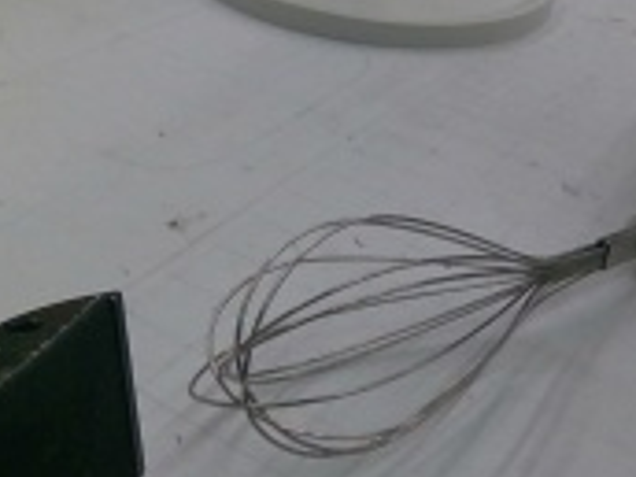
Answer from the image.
<question>Is pixel (538,323) at a shallower depth than pixel (175,72)? True or false?</question>
<answer>true</answer>
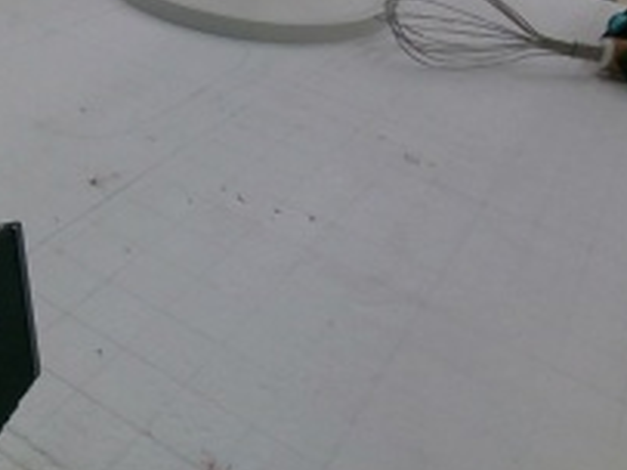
<question>Is pixel (202,403) at a shallower depth than pixel (545,125)? True or false?</question>
<answer>true</answer>
